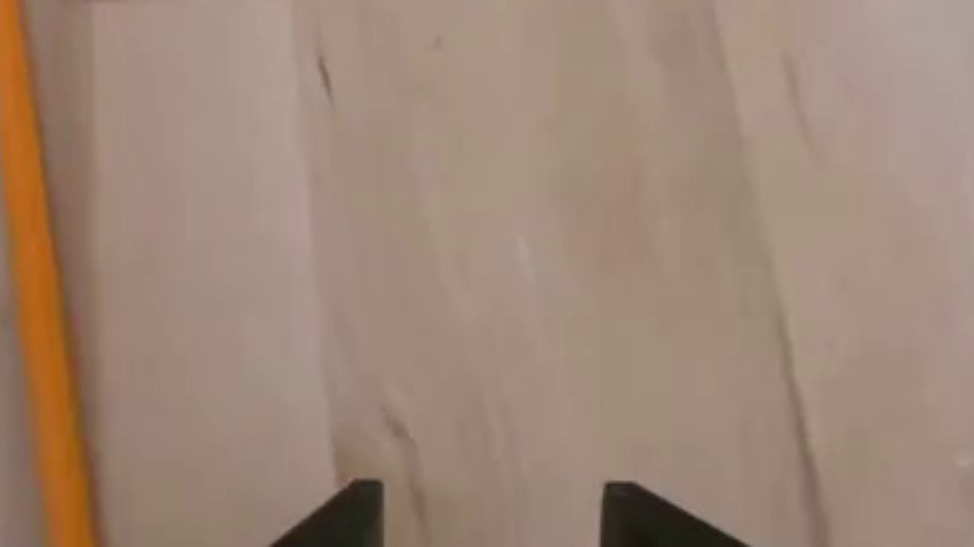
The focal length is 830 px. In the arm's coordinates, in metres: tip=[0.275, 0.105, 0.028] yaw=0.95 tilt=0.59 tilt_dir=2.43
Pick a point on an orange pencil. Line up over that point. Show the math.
Orange pencil: pixel (36, 288)
Going straight down, the gripper lands at: (466, 528)
Error right in the image ≈ -0.080 m
Error up in the image ≈ 0.043 m
Image right, in the arm's axes = (cos(yaw), sin(yaw)) = (cos(0.95), sin(0.95)) = (0.582, 0.813)
Image up, in the arm's axes = (-sin(yaw), cos(yaw)) = (-0.813, 0.582)
Move = error right × image right + error up × image up = -0.080 × (0.582, 0.813) + 0.043 × (-0.813, 0.582) = (-0.082, -0.040) m
New position = tip + move = (0.275, 0.105) + (-0.082, -0.040) = (0.193, 0.065) m
Distance to move = √((-0.082)² + (-0.040)²) = 0.091 m
Lined up before moving (within 0.02 m)? 0.091 ≥ 0.02, so no
